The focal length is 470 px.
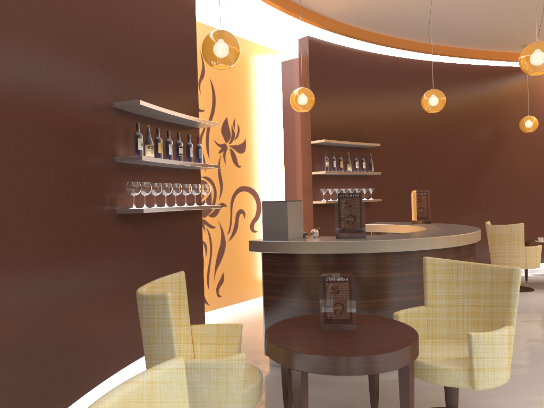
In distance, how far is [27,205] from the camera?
2.78m

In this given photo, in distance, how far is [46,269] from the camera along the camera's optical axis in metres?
2.95

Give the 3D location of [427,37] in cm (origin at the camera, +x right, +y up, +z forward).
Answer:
(253, 269, 765)

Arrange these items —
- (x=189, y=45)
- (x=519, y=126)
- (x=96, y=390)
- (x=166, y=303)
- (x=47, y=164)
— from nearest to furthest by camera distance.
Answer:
(x=166, y=303) < (x=47, y=164) < (x=96, y=390) < (x=189, y=45) < (x=519, y=126)

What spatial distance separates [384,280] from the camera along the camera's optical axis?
3862 mm

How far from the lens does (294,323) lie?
2.92m

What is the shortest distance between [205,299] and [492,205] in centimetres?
568

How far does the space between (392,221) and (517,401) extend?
187 inches

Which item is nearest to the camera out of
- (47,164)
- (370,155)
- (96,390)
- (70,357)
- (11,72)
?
(11,72)

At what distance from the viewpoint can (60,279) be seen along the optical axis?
3109 millimetres

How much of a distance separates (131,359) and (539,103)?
28.1 feet

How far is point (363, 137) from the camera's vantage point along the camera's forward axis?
754 cm

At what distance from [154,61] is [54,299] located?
2415 millimetres

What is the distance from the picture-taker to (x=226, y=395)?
2339 millimetres

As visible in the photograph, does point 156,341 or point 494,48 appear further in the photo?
point 494,48

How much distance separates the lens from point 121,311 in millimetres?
3864

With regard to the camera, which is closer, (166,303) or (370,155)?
(166,303)

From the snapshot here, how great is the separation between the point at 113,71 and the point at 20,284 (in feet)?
6.30

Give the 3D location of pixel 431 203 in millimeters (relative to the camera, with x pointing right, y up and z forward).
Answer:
(2801, 14, 8265)

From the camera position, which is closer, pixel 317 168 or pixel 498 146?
pixel 317 168

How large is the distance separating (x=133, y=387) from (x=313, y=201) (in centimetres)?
572

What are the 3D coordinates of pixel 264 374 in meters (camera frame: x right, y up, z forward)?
(-0.06, -1.42, 3.92)

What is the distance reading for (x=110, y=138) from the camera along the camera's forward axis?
3.77 m
